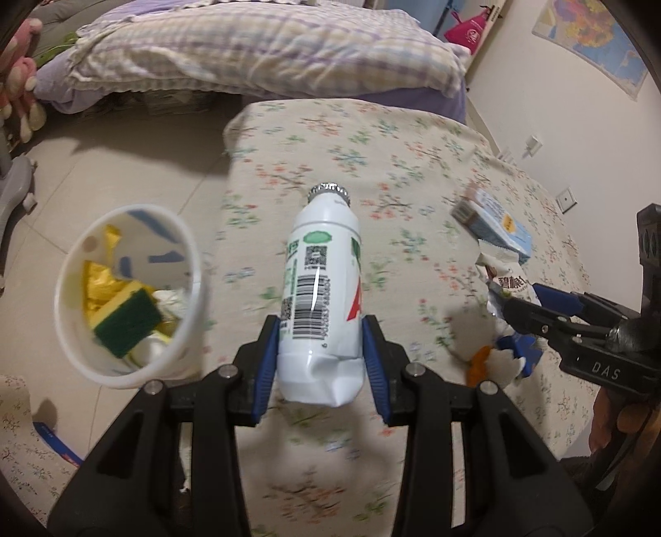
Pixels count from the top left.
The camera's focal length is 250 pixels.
**Pick the farther one: the sponge @ column 126, row 324 or the spot at column 289, row 406.**
the sponge @ column 126, row 324

**Okay, the white bottle @ column 319, row 296 versus the white bin @ column 131, row 289: which one's closer to the camera?**
the white bottle

**Depth reading at the flowered table @ column 372, row 172, in centimeters?**
around 27.8 cm

**Am I right that the spot at column 136, row 169 is closer to the camera than the spot at column 303, row 146, or not? Answer yes or no.**
no

**Straight-line distance, the flowered table @ column 372, row 172 to the white bottle @ column 319, row 296, in centimeters?**
around 21.8 cm

**Give the depth of the spot at column 320, row 421 relative to the camera. I need it in centimeters.**
around 15.3 cm

**From this vantage point, how far off is the spot at column 234, row 60, in centimeters?**
around 38.7 cm

